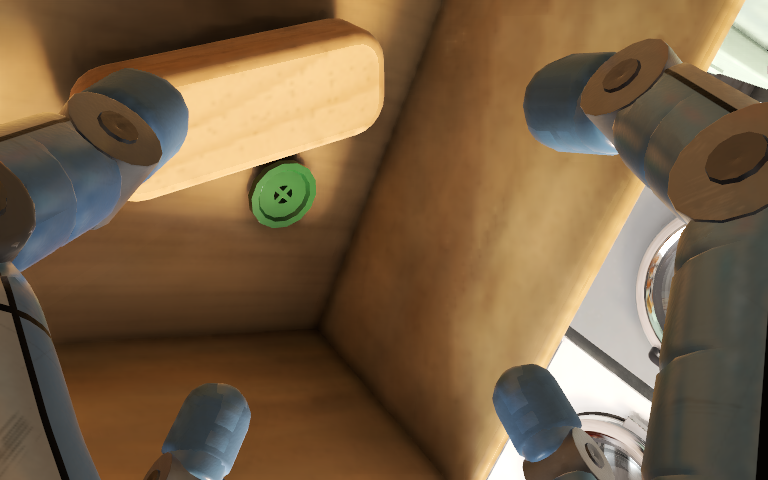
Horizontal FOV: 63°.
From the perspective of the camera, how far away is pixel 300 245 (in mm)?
268

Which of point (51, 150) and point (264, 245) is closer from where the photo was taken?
point (51, 150)

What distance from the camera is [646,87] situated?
81 millimetres

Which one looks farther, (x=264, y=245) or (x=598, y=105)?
(x=264, y=245)

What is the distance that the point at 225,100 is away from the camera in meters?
0.18

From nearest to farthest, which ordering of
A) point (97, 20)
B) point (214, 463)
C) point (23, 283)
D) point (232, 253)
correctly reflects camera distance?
point (23, 283) → point (214, 463) → point (97, 20) → point (232, 253)

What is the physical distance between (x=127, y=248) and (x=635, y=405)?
1.63 meters

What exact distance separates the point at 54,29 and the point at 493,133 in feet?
0.47

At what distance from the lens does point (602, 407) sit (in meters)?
1.68

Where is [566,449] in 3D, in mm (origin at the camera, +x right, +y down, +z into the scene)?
(37, 43, 129)

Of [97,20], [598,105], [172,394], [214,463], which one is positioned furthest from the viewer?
[172,394]

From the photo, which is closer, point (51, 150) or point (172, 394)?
point (51, 150)

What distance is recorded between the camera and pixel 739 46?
1.441 ft

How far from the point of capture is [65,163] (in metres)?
0.07

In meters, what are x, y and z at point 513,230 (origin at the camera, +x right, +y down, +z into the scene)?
(0.045, -0.003, 0.217)

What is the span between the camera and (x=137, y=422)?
20.5 centimetres

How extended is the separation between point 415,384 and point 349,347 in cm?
4.3

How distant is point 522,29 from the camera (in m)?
0.22

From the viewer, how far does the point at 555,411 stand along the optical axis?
0.13m

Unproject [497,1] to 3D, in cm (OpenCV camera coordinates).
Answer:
(4.1, -8.6, 22.7)

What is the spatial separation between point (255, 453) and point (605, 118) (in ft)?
0.56

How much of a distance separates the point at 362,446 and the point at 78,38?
0.541 feet
